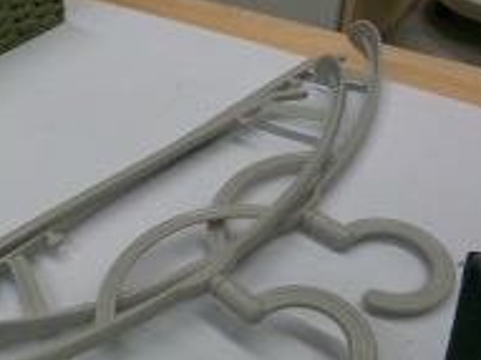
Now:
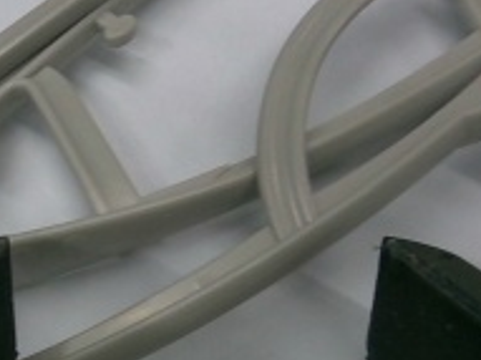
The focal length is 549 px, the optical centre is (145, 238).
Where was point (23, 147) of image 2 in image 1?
[3, 289]
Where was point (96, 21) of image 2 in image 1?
[45, 235]
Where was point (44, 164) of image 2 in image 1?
[11, 298]
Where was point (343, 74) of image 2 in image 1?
[156, 267]
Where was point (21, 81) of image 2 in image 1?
[6, 260]
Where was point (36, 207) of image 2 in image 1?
[4, 317]
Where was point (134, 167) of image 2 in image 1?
[52, 302]
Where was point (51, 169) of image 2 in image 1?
[14, 301]
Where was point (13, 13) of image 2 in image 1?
[10, 226]
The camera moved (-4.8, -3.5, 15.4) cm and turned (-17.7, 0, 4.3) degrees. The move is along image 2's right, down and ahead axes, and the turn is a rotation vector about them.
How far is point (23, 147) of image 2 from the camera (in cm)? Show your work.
In image 1: (3, 289)
Lens distortion: small
With the camera's turn undone = (3, 289) rotated by (17.7, 0, -4.3) degrees = (-2, 128)
Parallax in x = -2 - 23 = -25 px
Pixels from centre = -2 - 145 = -147 px
Depth = (focal length * move right - pixels from centre * move ahead) / parallax = (549 * (-4.8) - (-147) * 15.4) / (-25) = (-2635.2 - (-2263.8)) / (-25) = -371.4 / (-25) = 14.9 cm
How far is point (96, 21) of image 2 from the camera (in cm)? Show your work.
In image 1: (45, 235)
Lens distortion: small
With the camera's turn undone = (45, 235) rotated by (17.7, 0, -4.3) degrees = (34, 68)
Parallax in x = 34 - 96 = -62 px
Pixels from centre = 34 - 145 = -111 px
Depth = (focal length * move right - pixels from centre * move ahead) / parallax = (549 * (-4.8) - (-111) * 15.4) / (-62) = (-2635.2 - (-1709.4)) / (-62) = -925.8 / (-62) = 14.9 cm
